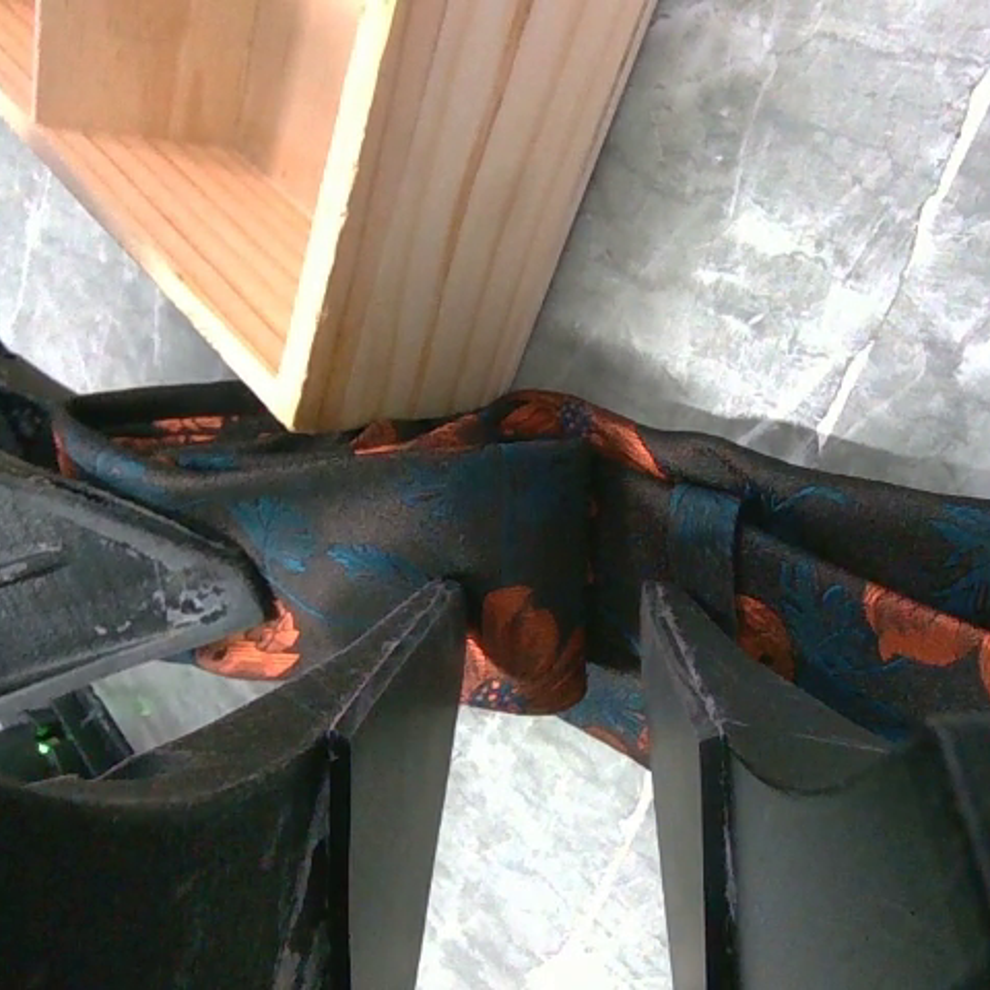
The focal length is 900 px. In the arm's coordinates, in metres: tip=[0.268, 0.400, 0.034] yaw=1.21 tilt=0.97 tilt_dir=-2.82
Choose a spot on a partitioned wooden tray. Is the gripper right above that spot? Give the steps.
Partitioned wooden tray: pixel (349, 269)
Spot straight below the gripper: (568, 598)
Error right in the picture ~ -0.017 m
Error up in the picture ~ 0.053 m
Picture right, in the arm's axes = (cos(yaw), sin(yaw)) = (cos(1.21), sin(1.21)) = (0.353, 0.936)
Picture up, in the arm's axes = (-sin(yaw), cos(yaw)) = (-0.936, 0.353)
Move = error right * picture right + error up * picture up = -0.017 * (0.353, 0.936) + 0.053 * (-0.936, 0.353) = (-0.056, 0.003) m
Goal = tip + move = (0.268, 0.400) + (-0.056, 0.003) = (0.212, 0.403) m
Distance to move = sqrt((-0.056)**2 + 0.003**2) = 0.056 m
Lined up (within 0.02 m)? 0.056 >= 0.02, so no
